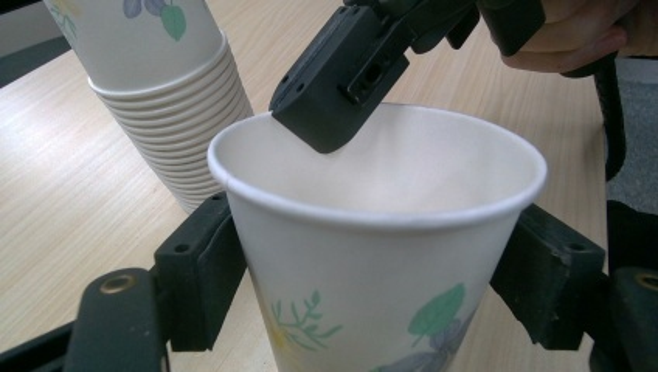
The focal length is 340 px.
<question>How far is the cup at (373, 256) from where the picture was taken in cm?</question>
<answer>5.2 centimeters.</answer>
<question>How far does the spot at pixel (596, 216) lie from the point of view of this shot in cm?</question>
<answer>19.9 centimeters.</answer>
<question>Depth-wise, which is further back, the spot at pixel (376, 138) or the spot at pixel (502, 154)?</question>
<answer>The spot at pixel (376, 138).</answer>
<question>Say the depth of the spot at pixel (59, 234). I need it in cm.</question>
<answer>23.7 centimeters.</answer>
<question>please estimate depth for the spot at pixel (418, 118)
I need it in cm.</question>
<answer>9.6 centimeters.</answer>
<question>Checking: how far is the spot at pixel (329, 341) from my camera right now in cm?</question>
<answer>6.5 centimeters.</answer>
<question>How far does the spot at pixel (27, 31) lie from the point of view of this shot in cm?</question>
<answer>123.2 centimeters.</answer>
